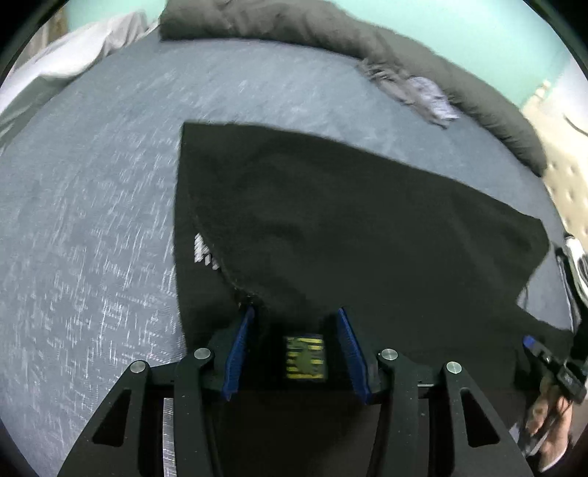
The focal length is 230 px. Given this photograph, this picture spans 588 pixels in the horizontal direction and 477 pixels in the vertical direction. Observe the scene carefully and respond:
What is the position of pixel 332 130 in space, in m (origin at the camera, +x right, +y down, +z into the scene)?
(0.048, -0.153, 0.257)

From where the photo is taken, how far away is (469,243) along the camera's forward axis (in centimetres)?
20.0

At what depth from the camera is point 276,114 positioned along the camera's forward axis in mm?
250

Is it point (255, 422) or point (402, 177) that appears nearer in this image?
point (255, 422)

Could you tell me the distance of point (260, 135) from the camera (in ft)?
0.608

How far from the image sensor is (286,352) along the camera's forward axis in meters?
0.124

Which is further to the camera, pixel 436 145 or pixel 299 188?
pixel 436 145

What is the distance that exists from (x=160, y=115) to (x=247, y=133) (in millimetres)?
144

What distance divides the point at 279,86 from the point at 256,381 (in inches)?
15.05

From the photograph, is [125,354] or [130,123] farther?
[130,123]

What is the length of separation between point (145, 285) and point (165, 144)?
15.1 centimetres

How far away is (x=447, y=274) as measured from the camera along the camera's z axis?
17.6 centimetres

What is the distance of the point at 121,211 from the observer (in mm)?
147

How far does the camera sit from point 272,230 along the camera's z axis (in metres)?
0.156

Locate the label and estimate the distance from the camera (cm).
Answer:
[305, 358], 12.2 cm

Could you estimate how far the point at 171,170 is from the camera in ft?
0.584

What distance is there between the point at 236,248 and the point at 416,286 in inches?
5.62

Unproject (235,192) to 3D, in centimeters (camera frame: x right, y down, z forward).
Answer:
(-4.5, -4.4, 16.5)
